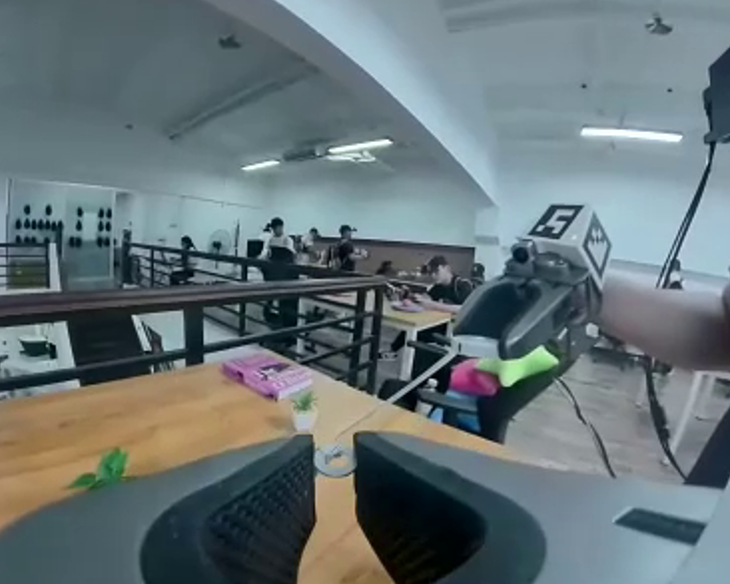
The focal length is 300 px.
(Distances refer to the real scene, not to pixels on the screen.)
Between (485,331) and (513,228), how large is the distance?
507.1 cm

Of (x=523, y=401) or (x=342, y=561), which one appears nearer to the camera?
(x=342, y=561)

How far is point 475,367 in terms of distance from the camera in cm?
132.4

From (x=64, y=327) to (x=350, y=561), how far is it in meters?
4.298

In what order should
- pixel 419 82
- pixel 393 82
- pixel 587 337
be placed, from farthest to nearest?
pixel 419 82
pixel 393 82
pixel 587 337

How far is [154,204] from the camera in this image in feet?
15.958

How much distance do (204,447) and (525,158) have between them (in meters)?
5.543

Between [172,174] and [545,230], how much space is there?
21.762 ft

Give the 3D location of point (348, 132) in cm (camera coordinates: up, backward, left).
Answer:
(287.9, -505.2, 25.9)

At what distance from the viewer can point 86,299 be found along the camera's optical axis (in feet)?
2.057

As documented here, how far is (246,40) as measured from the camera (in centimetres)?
256.2

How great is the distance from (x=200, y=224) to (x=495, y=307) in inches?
240.93

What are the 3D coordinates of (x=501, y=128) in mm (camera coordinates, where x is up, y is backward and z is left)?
(2562, -4298, -2209)

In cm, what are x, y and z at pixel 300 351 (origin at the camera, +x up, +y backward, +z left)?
(-56.1, -272.6, 59.6)

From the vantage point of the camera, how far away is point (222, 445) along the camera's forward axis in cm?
52.4

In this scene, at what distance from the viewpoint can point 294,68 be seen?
3.188 meters

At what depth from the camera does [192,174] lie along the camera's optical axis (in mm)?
5174

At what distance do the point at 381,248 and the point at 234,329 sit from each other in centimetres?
352.7

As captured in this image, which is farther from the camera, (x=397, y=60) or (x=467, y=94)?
(x=467, y=94)

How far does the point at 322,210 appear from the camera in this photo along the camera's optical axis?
600.4 centimetres

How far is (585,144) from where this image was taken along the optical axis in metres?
4.057

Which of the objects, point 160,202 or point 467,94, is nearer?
point 467,94

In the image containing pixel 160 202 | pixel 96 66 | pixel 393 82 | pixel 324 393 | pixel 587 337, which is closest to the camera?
pixel 587 337
